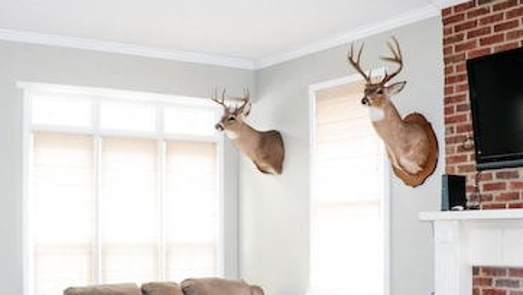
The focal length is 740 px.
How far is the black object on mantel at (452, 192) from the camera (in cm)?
462.5
